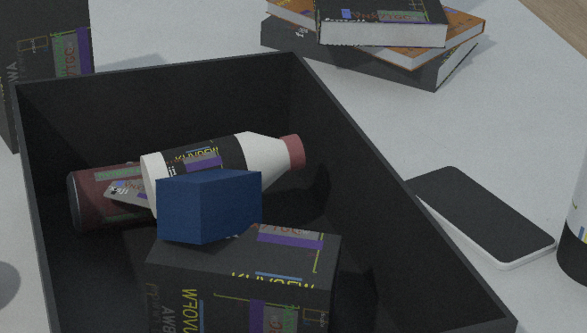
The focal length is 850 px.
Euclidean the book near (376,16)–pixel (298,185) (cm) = 26.1
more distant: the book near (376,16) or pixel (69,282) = book near (376,16)
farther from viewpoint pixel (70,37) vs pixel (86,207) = pixel (70,37)
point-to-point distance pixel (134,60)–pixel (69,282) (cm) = 41.2
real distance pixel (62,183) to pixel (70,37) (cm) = 14.4
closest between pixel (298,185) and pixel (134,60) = pixel (298,185)
